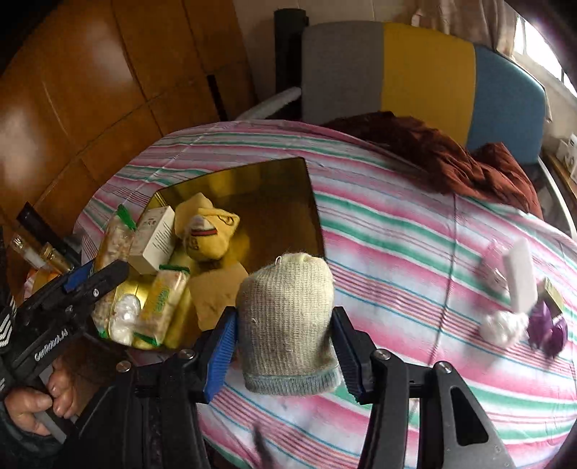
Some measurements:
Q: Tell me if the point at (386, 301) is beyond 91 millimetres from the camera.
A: Yep
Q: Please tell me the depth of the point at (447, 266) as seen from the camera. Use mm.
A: 225 millimetres
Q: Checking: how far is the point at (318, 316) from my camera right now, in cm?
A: 10.4 centimetres
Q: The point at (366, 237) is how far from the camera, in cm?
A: 27.1 centimetres
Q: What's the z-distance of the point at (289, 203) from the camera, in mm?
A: 329 millimetres
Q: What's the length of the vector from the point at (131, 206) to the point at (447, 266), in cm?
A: 62.6 centimetres
